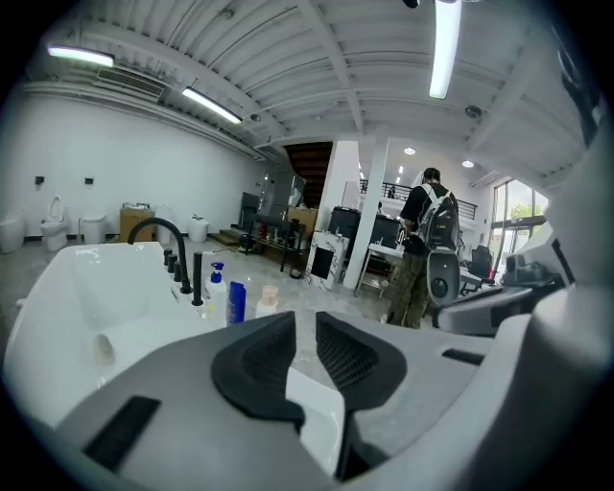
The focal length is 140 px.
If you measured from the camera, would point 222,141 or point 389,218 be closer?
point 389,218
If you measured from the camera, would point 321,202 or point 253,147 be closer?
point 321,202
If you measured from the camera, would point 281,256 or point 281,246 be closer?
point 281,246
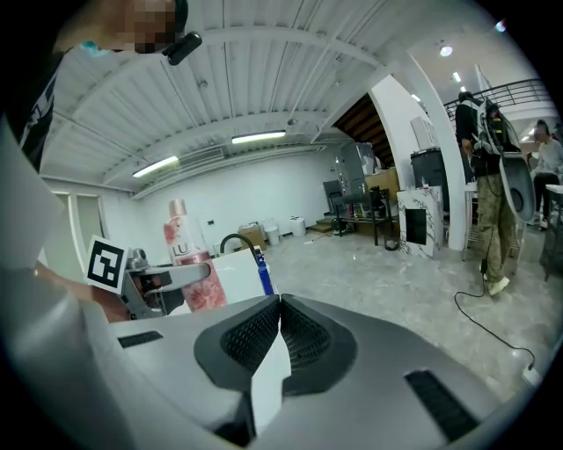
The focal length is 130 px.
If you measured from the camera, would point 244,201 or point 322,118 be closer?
point 322,118
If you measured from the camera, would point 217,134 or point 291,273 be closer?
point 291,273
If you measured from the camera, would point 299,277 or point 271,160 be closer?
point 299,277
